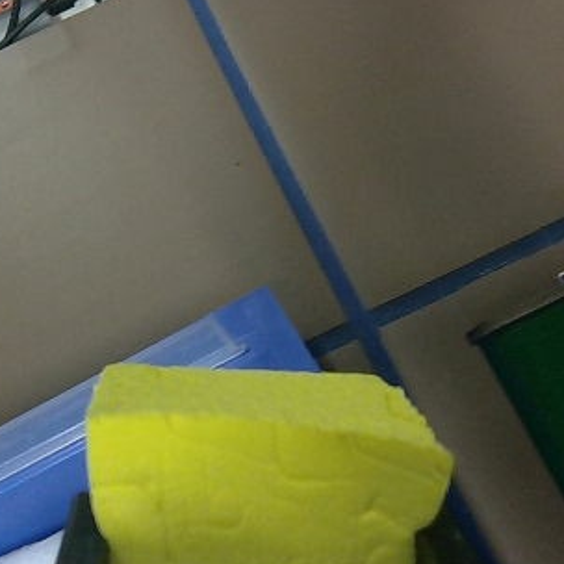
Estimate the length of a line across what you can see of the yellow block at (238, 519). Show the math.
Real size ≈ 5.2 cm
Opposite edges: (97, 519), (429, 519)
Size in the image = 429 - 97 = 332 px
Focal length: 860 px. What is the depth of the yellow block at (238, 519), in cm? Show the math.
Distance = focal length · real size / size in the image = 860 · 5.2 / 332 = 13.5 cm
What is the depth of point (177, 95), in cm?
47.8
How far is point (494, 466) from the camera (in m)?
0.392
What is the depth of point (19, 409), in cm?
43.8
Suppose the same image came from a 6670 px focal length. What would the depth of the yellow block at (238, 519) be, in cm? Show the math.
Distance = focal length · real size / size in the image = 6670 · 5.2 / 332 = 104.5 cm
